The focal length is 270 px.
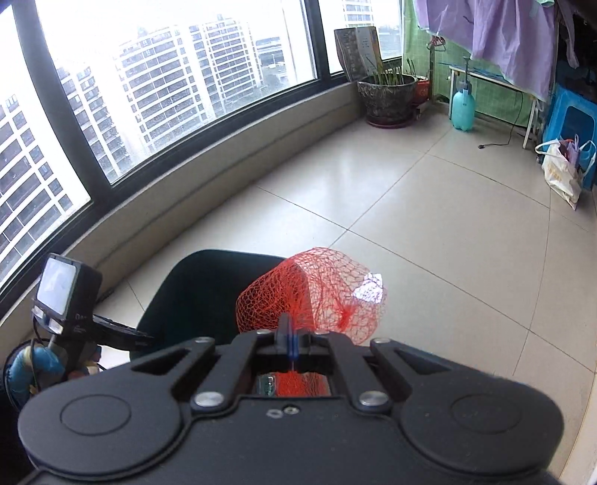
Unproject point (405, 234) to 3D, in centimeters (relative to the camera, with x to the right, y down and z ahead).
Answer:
(32.1, -5.3, 74.6)

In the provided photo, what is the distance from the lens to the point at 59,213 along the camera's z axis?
2.319ft

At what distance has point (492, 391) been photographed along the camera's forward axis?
0.165ft

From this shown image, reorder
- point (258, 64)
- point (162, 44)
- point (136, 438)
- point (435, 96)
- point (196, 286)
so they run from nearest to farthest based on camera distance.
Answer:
point (136, 438)
point (196, 286)
point (162, 44)
point (258, 64)
point (435, 96)

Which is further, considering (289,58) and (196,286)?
(289,58)

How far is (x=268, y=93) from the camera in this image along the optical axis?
111.8 cm

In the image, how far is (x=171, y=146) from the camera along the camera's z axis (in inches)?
34.99

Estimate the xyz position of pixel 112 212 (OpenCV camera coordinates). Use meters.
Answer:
(-0.607, -0.136, 0.787)

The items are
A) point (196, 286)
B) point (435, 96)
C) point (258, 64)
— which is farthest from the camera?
point (435, 96)

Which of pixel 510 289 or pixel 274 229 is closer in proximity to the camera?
pixel 510 289

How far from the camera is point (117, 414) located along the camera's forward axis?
44 mm

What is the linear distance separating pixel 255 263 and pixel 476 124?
5.391 ft

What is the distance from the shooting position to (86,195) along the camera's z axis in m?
0.759

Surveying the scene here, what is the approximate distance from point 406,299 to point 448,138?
3.363ft

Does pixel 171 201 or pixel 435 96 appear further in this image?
pixel 435 96

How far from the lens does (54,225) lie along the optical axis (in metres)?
0.699

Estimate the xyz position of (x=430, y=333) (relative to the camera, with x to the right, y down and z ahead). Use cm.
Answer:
(29.2, 17.1, 51.9)

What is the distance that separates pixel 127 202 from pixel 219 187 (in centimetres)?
36.5

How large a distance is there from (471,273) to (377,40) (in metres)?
1.560

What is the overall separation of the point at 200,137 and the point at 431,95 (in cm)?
144.1

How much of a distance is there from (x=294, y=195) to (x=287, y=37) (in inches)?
32.08

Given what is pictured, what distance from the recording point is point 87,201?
768 millimetres

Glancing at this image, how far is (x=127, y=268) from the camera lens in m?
0.883
